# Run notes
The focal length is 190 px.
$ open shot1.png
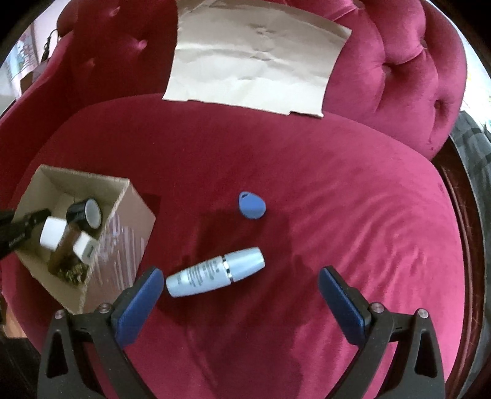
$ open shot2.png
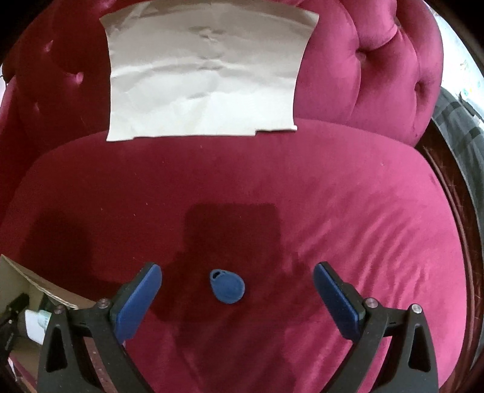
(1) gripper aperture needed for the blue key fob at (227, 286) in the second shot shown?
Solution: 2.9 cm
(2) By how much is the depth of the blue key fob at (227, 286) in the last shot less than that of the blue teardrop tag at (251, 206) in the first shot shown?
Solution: 5.0 cm
